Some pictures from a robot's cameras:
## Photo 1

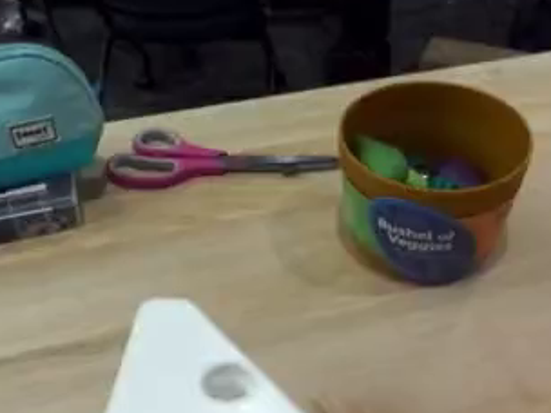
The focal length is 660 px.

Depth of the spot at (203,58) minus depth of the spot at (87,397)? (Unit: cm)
233.4
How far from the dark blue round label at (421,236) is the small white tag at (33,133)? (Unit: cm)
32.9
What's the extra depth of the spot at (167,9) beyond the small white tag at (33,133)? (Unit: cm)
148.5
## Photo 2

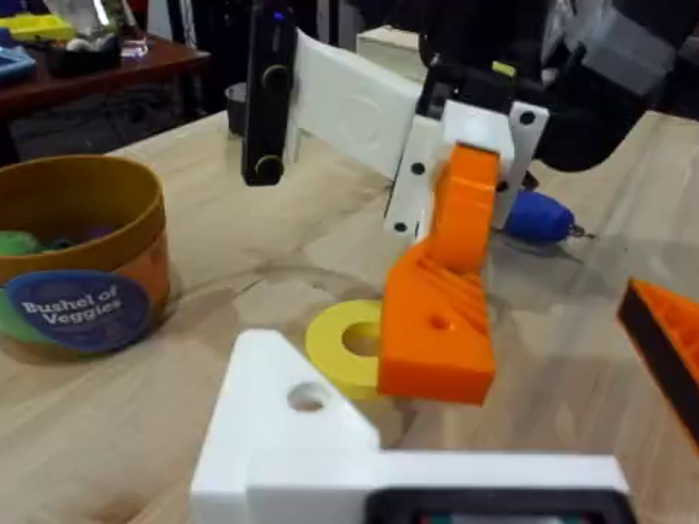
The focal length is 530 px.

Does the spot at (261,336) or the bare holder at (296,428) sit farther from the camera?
spot at (261,336)
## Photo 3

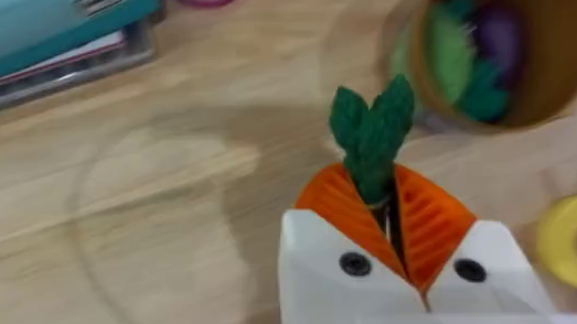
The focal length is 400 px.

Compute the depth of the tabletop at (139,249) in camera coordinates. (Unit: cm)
37.6
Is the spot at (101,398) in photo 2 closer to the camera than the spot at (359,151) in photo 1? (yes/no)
yes
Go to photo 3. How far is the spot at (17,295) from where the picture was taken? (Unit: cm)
35.4
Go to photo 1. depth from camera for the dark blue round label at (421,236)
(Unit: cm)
45.0
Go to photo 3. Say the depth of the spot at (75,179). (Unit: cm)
38.0
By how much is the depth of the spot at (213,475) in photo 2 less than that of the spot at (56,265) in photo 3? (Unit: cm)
23.9
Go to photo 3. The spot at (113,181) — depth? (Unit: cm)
38.3
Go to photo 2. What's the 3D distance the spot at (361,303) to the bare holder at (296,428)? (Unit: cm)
28.9
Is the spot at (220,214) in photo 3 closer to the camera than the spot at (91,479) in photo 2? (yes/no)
no
